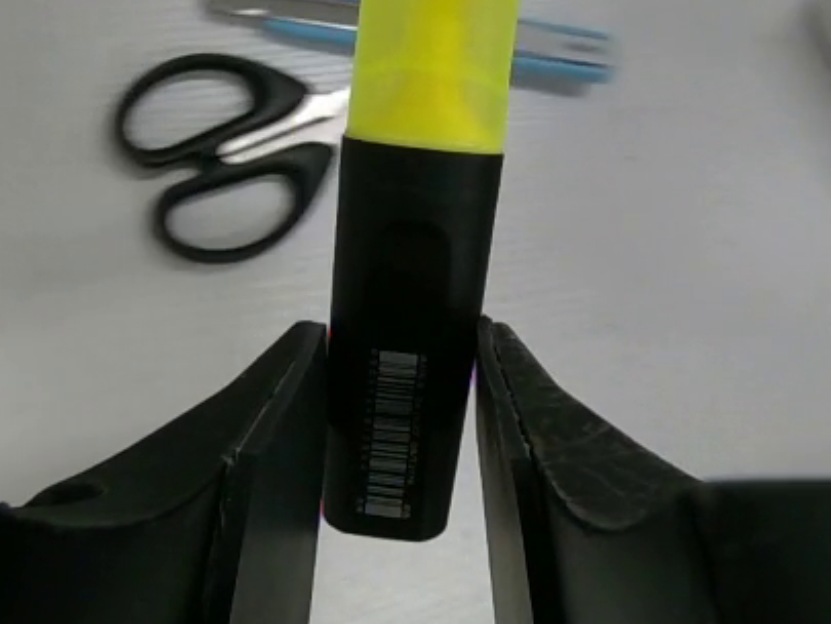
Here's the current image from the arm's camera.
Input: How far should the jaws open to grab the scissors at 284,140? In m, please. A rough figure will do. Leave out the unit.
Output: 0.06
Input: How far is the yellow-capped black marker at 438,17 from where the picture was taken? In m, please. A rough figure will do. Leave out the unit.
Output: 0.13
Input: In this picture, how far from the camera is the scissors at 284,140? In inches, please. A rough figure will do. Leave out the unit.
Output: 10
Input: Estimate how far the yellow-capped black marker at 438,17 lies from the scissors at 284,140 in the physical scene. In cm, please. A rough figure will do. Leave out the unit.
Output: 14
